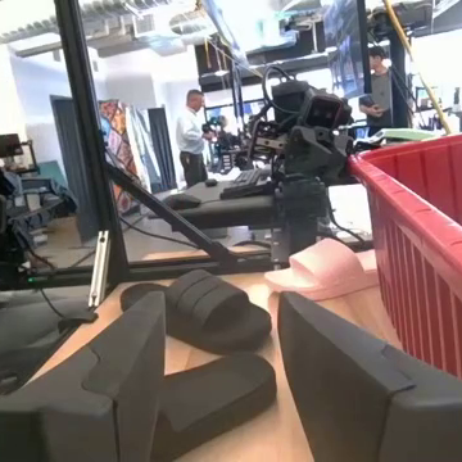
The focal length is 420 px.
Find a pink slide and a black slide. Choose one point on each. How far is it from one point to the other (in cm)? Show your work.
Pink slide: pixel (333, 271), depth ≈ 61.2 cm
Black slide: pixel (214, 320), depth ≈ 50.7 cm
Gap across the image ≈ 18.6 cm
Depth gap = 61.2 - 50.7 = 10.5 cm
Distance = √(gap across the image² + depth gap²) = √(18.6² + 10.5²) = 21.4 cm
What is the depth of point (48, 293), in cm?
86.1
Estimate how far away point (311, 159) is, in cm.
55.8
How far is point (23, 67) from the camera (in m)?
4.454
